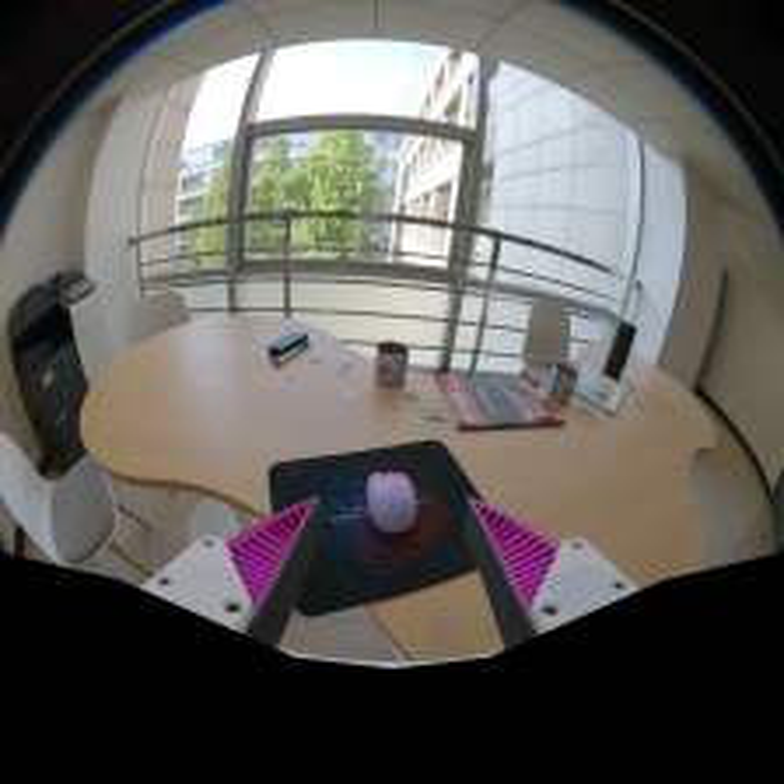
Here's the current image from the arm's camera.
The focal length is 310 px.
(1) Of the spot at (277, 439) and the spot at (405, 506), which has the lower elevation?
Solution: The spot at (277, 439).
